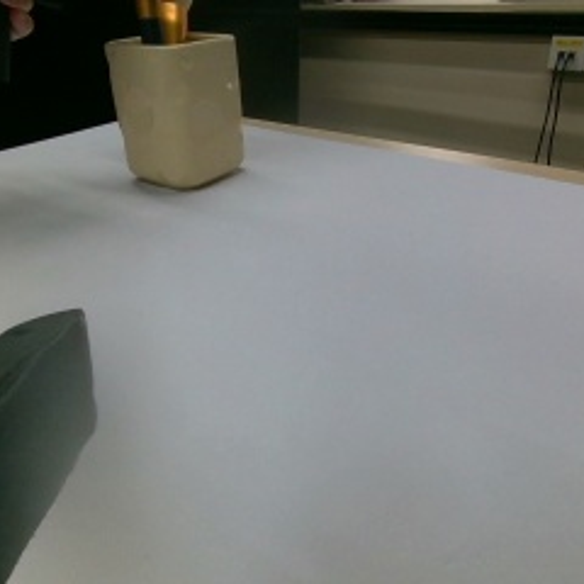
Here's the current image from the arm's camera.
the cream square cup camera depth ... 381 mm.
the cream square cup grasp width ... 96 mm.
